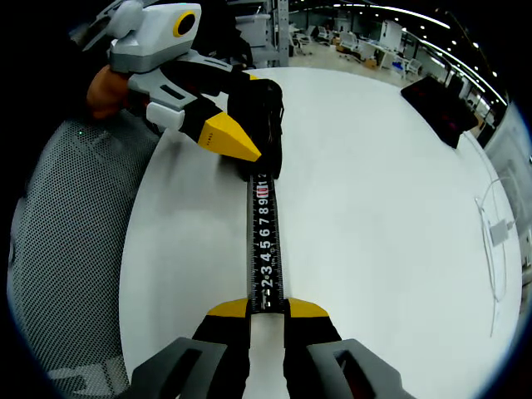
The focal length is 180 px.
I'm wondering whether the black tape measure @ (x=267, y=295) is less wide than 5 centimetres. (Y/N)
Y.
